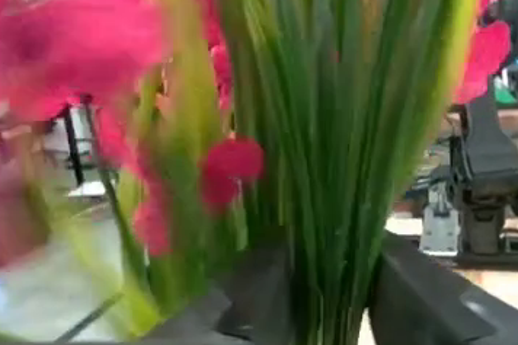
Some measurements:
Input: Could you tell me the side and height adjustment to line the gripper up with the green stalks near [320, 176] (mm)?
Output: 2 left, then 21 up
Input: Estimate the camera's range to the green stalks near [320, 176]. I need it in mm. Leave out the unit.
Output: 94
